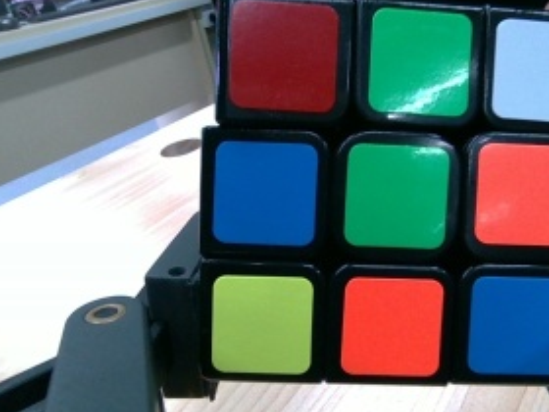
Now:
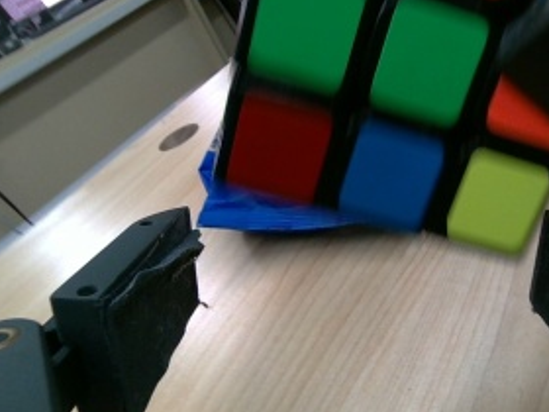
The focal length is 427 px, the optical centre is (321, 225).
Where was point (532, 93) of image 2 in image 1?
moved
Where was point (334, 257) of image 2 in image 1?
hidden
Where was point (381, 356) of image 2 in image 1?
hidden
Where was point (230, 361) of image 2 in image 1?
hidden
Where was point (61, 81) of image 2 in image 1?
[50, 69]
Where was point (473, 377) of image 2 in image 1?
[455, 398]
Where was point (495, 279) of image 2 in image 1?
hidden
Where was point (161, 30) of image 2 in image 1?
[163, 46]
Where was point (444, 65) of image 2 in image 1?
moved
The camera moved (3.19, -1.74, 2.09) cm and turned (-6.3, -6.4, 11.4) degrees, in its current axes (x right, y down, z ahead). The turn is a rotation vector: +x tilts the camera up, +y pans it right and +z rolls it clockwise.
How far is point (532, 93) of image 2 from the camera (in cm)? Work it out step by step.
Same point in image 1: it moved, so can't triangulate
Depth by eye ≈ 6.8 cm
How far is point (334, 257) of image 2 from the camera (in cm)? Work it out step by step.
Same point in image 1: hidden, so can't triangulate
Depth by eye ≈ 23.2 cm
